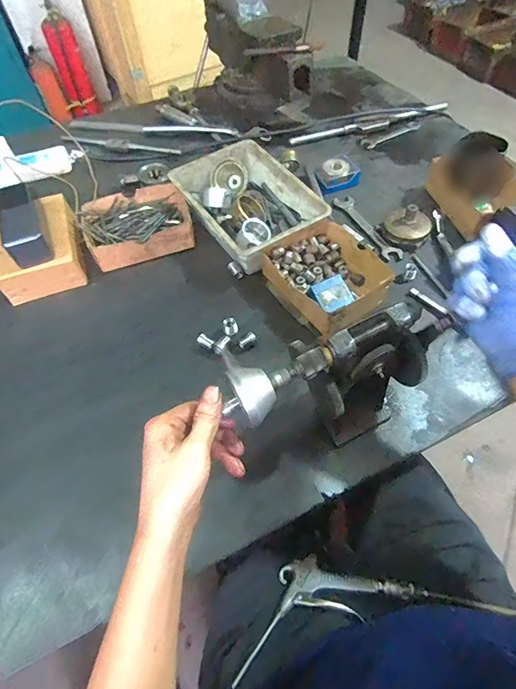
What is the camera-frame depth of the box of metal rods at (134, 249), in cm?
66.8
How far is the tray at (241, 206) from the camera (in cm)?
66.8
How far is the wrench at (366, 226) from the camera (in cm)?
68.7
